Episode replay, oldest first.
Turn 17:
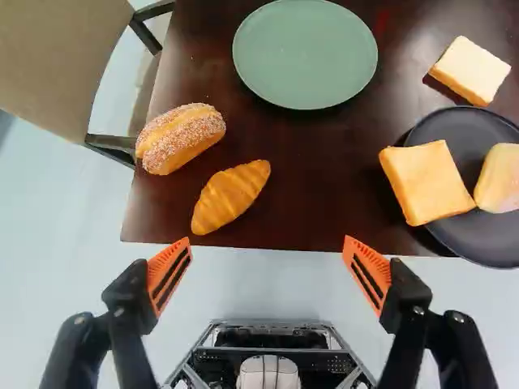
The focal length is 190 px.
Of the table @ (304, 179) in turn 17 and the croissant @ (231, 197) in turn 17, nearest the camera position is the croissant.
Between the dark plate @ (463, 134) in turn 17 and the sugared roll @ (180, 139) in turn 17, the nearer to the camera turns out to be the sugared roll.
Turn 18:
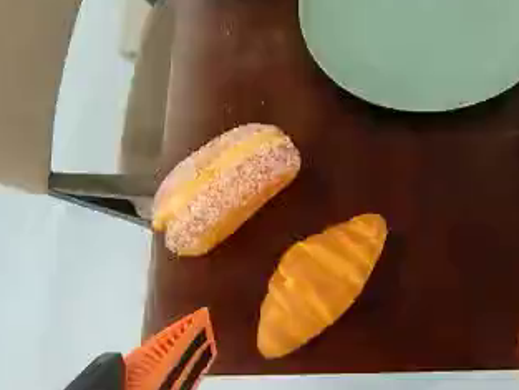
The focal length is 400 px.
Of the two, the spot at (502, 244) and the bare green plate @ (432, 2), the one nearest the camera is the spot at (502, 244).
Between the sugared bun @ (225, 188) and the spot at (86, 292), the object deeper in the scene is the spot at (86, 292).
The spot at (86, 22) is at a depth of 65 inches.
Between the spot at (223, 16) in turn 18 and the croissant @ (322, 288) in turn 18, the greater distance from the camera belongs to the spot at (223, 16) in turn 18.
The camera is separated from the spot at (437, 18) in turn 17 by 15 inches.
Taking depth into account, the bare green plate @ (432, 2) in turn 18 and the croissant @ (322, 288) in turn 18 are 12 inches apart.
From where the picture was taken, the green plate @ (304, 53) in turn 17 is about 14 inches away.
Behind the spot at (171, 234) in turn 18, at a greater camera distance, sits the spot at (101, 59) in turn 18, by 48 inches.
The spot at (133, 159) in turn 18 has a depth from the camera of 31 inches.
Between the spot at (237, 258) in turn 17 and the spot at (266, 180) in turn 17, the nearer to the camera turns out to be the spot at (266, 180) in turn 17.
